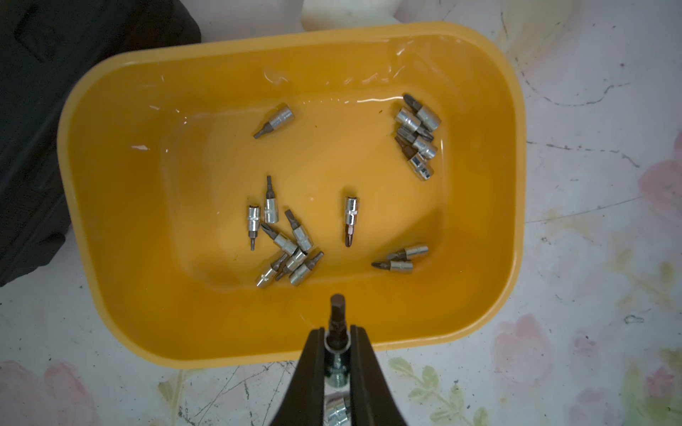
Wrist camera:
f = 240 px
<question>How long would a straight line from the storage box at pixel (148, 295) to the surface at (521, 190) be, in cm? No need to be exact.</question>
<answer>24</answer>
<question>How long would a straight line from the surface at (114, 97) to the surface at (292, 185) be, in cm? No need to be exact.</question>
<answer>11</answer>
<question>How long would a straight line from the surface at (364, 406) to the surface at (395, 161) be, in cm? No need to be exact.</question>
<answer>16</answer>
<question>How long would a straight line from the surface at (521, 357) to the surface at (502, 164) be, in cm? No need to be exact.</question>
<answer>19</answer>
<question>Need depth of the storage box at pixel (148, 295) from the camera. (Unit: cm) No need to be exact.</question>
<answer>16</answer>
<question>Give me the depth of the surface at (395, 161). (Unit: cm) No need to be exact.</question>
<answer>19</answer>
